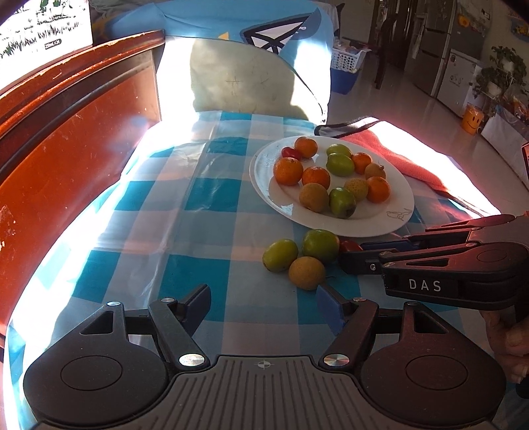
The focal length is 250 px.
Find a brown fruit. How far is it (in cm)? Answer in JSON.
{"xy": [307, 273], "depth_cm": 18.4}
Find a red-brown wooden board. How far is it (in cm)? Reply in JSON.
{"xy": [66, 149], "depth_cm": 18.5}
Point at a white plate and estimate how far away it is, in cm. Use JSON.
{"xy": [380, 228], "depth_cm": 22.5}
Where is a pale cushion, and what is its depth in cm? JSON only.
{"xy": [241, 82], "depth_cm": 37.9}
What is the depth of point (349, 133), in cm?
36.6
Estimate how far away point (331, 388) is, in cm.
4.9
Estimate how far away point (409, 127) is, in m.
1.347
